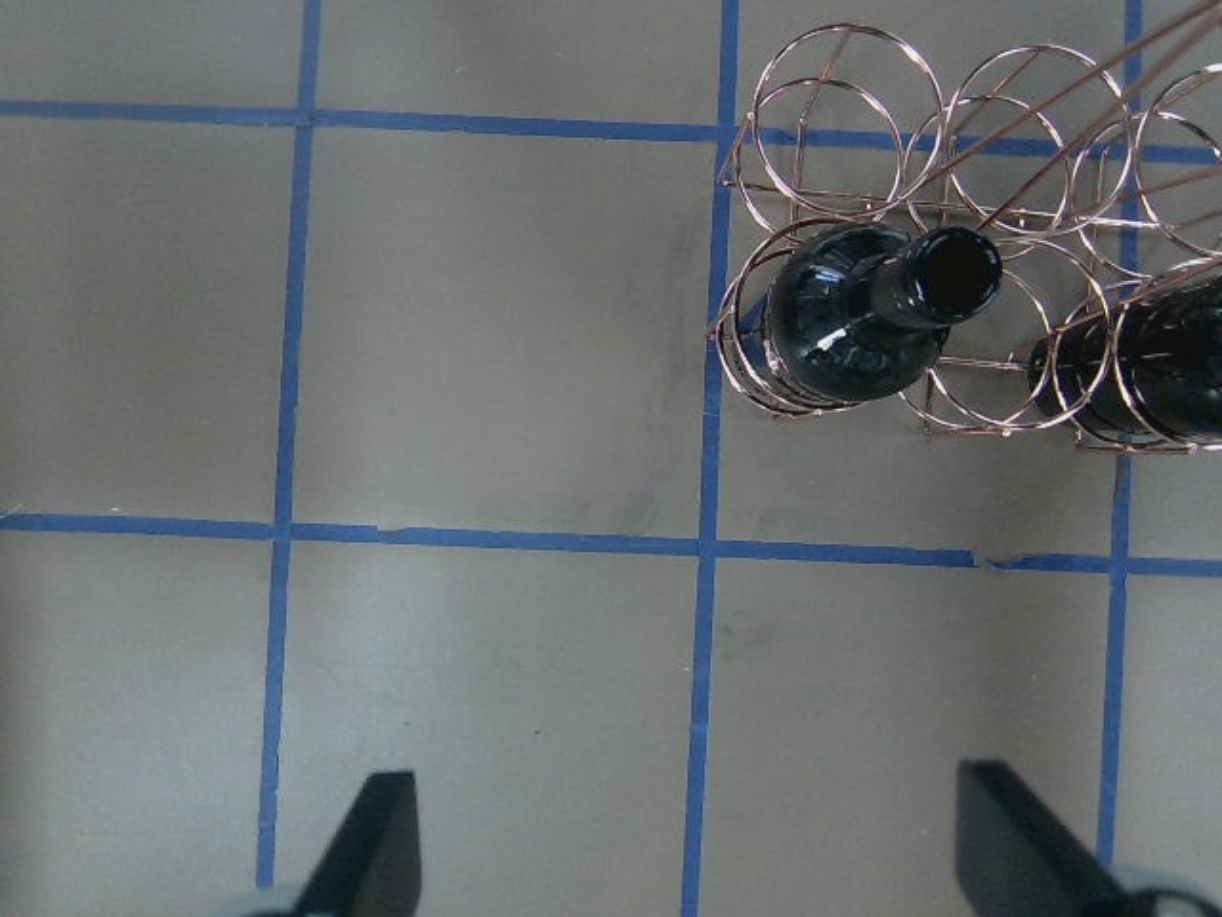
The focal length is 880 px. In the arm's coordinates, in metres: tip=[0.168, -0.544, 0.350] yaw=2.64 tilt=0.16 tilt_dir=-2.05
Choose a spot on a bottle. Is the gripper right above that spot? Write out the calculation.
Bottle: at (863, 304)
Spot straight below the gripper: (641, 598)
Gap right in the image ≈ 0.075 m
Gap up in the image ≈ 0.120 m
Image right, in the arm's axes = (cos(yaw), sin(yaw)) = (cos(2.64), sin(2.64)) = (-0.877, 0.481)
Image up, in the arm's axes = (-sin(yaw), cos(yaw)) = (-0.481, -0.877)
Move = gap right * image right + gap up * image up = 0.075 * (-0.877, 0.481) + 0.120 * (-0.481, -0.877) = (-0.123, -0.069) m
New position = tip + move = (0.168, -0.544) + (-0.123, -0.069) = (0.045, -0.613) m
Length of the move = sqrt((-0.123)^2 + (-0.069)^2) = 0.141 m
Lined up (within 0.02 m)? 0.141 >= 0.02, so no
